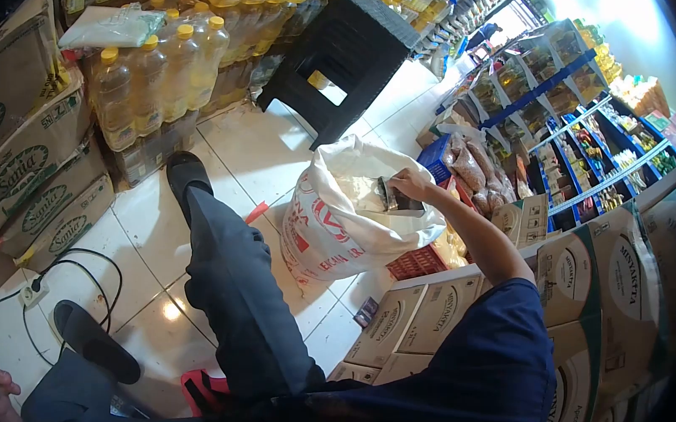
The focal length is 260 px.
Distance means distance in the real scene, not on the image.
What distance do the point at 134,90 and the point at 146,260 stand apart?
46.5cm

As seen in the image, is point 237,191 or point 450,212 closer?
point 450,212

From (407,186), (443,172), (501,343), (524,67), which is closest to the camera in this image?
(501,343)

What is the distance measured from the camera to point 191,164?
70.0 cm

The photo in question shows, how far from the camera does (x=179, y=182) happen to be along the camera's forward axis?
65.1 cm

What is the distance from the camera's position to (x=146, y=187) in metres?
0.61

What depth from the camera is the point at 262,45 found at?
2.172 ft

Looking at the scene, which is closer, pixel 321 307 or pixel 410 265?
pixel 321 307

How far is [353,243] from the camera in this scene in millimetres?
500

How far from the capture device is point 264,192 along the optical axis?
84.4 cm

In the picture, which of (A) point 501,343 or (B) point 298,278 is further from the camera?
(B) point 298,278

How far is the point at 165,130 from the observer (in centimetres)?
53.0

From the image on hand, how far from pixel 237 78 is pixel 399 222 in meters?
0.72

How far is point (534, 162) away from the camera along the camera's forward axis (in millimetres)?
2453

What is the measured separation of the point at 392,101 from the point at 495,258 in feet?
4.67

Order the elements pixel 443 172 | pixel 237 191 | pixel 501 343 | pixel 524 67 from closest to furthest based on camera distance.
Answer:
1. pixel 501 343
2. pixel 237 191
3. pixel 443 172
4. pixel 524 67

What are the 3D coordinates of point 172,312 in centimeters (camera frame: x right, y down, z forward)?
(-43.4, 27.9, 54.4)

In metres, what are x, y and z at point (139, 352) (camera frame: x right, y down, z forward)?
(-0.519, 0.393, 0.458)

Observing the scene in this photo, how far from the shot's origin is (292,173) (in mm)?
931

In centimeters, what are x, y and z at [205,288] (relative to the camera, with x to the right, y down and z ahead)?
(-15.5, 9.4, 26.7)

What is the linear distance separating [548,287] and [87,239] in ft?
3.83

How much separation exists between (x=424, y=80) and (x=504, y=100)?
865 mm

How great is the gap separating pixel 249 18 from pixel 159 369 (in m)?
0.95
